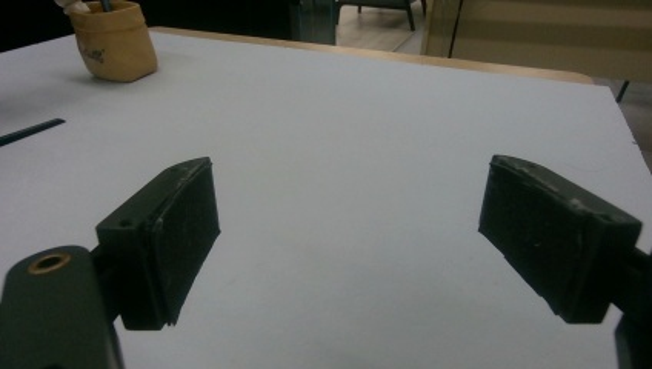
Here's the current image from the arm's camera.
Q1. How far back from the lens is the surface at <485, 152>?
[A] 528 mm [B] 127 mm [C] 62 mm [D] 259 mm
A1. [D]

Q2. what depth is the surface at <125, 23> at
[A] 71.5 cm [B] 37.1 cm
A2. [B]

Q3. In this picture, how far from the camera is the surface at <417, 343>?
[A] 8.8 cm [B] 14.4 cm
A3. [B]

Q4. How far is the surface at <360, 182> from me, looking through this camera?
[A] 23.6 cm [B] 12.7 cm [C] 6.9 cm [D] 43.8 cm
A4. [A]

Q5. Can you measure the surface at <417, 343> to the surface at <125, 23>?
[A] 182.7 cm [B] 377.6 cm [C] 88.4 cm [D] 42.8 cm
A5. [D]

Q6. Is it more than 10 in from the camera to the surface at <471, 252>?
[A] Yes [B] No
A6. [B]

